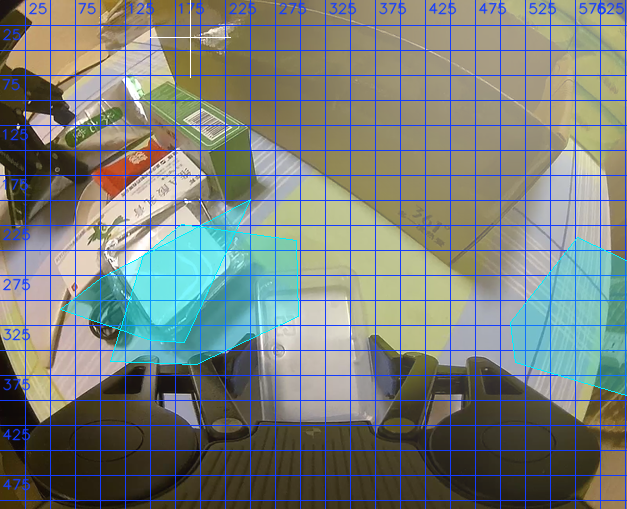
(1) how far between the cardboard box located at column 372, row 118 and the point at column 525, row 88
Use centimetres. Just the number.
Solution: 21.8
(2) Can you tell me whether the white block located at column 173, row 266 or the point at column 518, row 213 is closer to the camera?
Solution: white block located at column 173, row 266
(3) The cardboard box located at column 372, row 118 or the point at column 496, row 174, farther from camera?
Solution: cardboard box located at column 372, row 118
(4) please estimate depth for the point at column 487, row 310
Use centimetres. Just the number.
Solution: 17.8
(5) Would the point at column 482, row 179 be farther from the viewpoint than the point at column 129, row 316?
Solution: no
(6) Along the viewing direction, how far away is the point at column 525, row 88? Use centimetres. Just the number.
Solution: 19.2
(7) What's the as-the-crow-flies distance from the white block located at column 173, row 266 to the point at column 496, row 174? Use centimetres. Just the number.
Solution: 16.6
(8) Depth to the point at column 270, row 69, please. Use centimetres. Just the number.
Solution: 15.0
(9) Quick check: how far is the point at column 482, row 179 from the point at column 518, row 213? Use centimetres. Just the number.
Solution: 14.1
